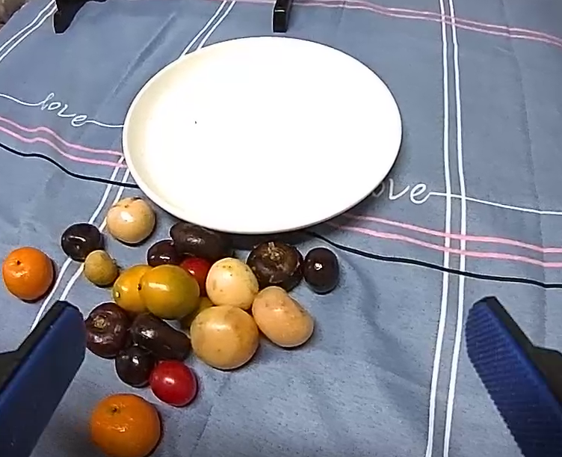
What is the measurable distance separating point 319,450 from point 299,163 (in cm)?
24.8

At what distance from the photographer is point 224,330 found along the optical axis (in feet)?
0.968

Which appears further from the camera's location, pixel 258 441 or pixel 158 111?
pixel 158 111

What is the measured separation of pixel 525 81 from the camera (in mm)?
455

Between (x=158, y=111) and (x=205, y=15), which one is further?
(x=205, y=15)

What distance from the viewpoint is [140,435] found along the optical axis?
26.0cm

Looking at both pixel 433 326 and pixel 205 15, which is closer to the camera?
pixel 433 326

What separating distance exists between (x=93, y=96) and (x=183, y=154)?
0.164 m

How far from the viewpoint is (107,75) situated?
0.508 meters

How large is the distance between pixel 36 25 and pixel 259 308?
58.7 centimetres

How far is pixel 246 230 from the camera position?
341 millimetres

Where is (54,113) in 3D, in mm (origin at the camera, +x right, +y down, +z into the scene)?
(-264, -127, 474)

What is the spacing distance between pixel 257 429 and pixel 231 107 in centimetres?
31.3

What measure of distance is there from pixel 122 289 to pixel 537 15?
629 mm

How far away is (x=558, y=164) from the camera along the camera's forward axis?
15.30 inches

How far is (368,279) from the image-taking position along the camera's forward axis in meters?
0.349

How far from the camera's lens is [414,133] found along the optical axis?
42.8cm

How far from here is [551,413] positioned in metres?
0.072

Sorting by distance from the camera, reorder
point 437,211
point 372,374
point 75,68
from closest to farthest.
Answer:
point 372,374 < point 437,211 < point 75,68

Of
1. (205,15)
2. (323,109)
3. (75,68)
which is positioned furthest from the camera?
(205,15)

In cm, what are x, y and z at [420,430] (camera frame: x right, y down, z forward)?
(9.2, 13.8, 27.8)

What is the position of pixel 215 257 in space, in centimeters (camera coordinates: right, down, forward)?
(-4.9, 2.2, 34.2)

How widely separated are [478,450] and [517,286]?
0.439 ft
